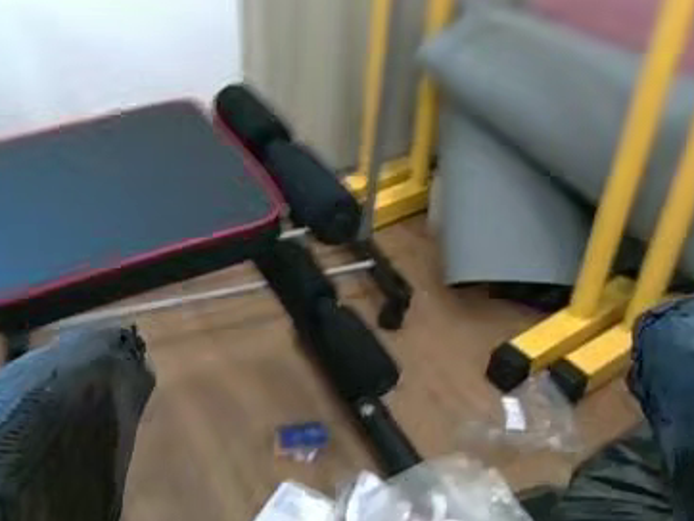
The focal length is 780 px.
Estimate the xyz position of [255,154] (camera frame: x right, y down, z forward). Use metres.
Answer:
(-0.092, -0.107, 0.774)

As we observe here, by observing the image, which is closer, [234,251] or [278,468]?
[234,251]

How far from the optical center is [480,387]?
42.31 inches

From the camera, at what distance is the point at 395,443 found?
3.130 ft

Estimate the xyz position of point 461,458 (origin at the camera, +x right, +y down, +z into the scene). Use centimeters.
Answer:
(13.9, 24.3, 96.0)

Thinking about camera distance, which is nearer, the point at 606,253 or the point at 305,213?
the point at 305,213

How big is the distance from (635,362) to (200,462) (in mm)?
934

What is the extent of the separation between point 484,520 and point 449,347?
295mm

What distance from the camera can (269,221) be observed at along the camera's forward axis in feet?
2.135

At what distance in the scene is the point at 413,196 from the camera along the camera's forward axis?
1358 mm

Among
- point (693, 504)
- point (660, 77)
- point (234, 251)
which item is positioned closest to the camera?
point (693, 504)

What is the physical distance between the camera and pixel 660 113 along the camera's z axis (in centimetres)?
94.0

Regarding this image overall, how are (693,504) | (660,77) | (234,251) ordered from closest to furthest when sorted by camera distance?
(693,504)
(234,251)
(660,77)

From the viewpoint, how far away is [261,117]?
782 millimetres

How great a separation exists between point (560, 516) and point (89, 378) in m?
0.724

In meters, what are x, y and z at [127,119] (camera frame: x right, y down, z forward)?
(-0.225, -0.145, 0.783)

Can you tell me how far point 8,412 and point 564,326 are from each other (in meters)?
1.093

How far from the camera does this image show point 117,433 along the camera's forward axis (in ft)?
0.281

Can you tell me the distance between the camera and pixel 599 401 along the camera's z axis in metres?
1.074

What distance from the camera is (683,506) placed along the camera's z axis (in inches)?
3.51

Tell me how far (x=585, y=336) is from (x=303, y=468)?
0.448 metres

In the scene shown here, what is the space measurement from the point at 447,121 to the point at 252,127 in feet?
1.685
